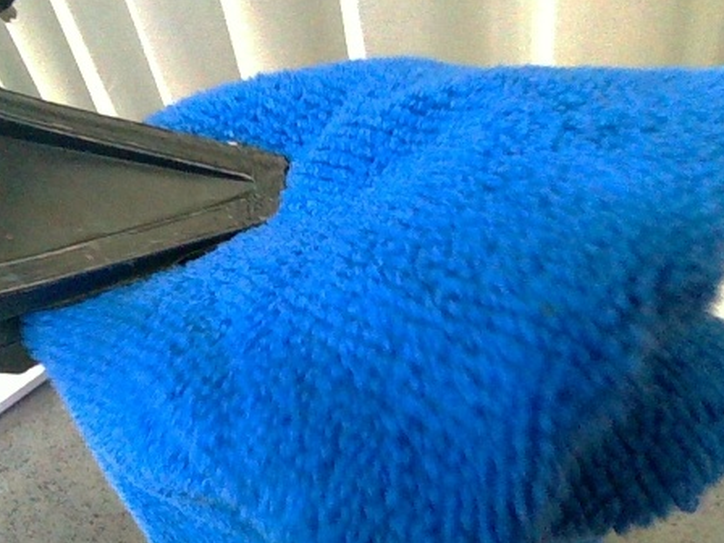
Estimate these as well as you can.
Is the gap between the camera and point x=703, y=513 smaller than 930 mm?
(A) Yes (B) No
A
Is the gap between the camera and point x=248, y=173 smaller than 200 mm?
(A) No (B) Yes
B
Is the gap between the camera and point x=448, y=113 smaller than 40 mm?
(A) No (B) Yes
A
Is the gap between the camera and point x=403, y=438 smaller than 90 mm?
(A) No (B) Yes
B
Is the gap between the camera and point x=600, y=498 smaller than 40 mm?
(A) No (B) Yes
A
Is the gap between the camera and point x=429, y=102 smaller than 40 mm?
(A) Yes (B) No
B
